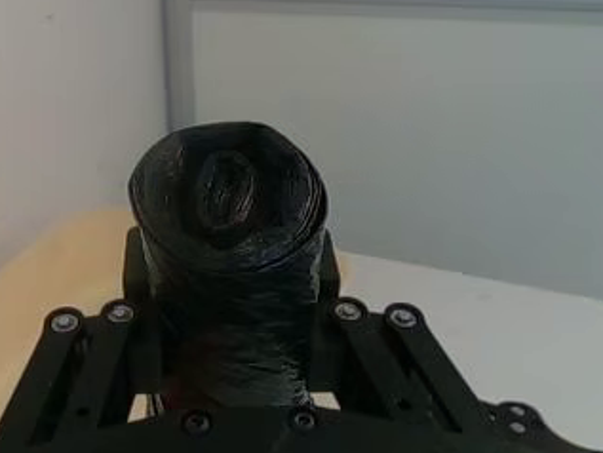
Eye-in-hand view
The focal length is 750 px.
[request] Looking at this photo, is the surface at (330, 177) or the surface at (73, 206) farther from where the picture was taken? Tell me briefly.
[reply] The surface at (330, 177) sits farther back.
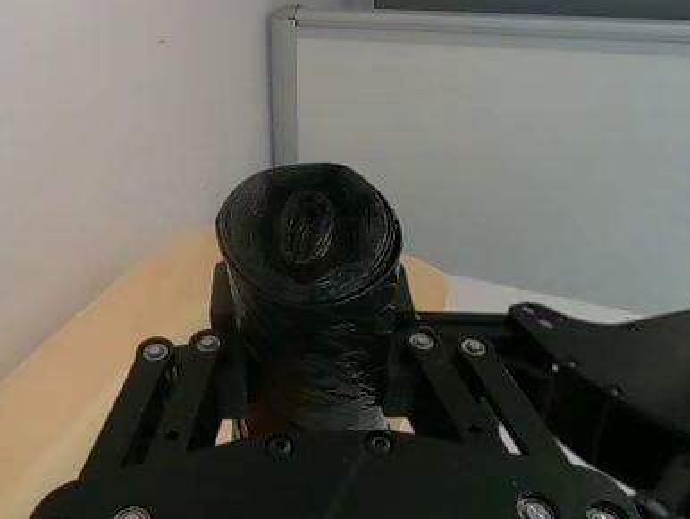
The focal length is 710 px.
[request] Looking at this photo, is the surface at (63, 17) or the surface at (142, 407) farther from where the picture was taken? Tell me briefly.
[reply] The surface at (63, 17) sits farther back.
